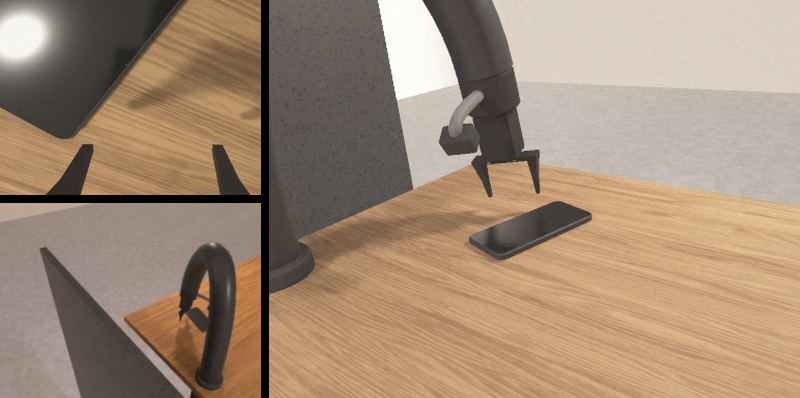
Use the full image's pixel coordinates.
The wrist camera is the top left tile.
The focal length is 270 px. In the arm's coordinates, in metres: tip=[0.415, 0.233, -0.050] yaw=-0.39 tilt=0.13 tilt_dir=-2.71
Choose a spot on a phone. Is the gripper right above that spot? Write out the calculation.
Phone: at (75, 17)
Spot straight below the gripper: (157, 120)
Offset right in the picture ~ -0.033 m
Offset up in the picture ~ 0.063 m
Picture right, in the arm's axes = (cos(yaw), sin(yaw)) = (cos(-0.39), sin(-0.39)) = (0.925, -0.380)
Picture up, in the arm's axes = (-sin(yaw), cos(yaw)) = (0.380, 0.925)
Move = offset right * picture right + offset up * picture up = -0.033 * (0.925, -0.380) + 0.063 * (0.380, 0.925) = (-0.007, 0.071) m
Target = tip + move = (0.415, 0.233) + (-0.007, 0.071) = (0.408, 0.304) m
Distance to move = sqrt((-0.007)**2 + 0.071**2) = 0.071 m
Lined up (within 0.02 m)? 0.071 >= 0.02, so no
